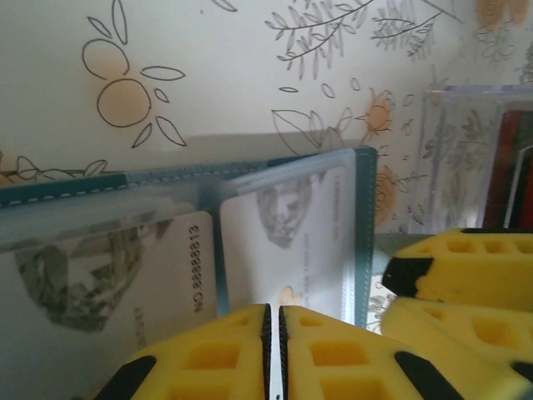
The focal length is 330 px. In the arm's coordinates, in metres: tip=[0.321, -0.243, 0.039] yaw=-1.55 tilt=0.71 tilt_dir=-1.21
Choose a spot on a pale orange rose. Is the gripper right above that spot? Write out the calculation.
Pale orange rose: pixel (386, 183)
Spot straight below the gripper: (256, 305)
Offset right in the picture ≈ 0.085 m
Offset up in the picture ≈ 0.026 m
Picture right, in the arm's axes = (cos(yaw), sin(yaw)) = (cos(-1.55), sin(-1.55)) = (0.021, -1.000)
Picture up, in the arm's axes = (-sin(yaw), cos(yaw)) = (1.000, 0.021)
Move = offset right * picture right + offset up * picture up = 0.085 * (0.021, -1.000) + 0.026 * (1.000, 0.021) = (0.028, -0.084) m
Goal = tip + move = (0.321, -0.243) + (0.028, -0.084) = (0.349, -0.327) m
Length of the move = sqrt(0.028^2 + (-0.084)^2) = 0.089 m
Lined up (within 0.02 m)? 0.089 >= 0.02, so no
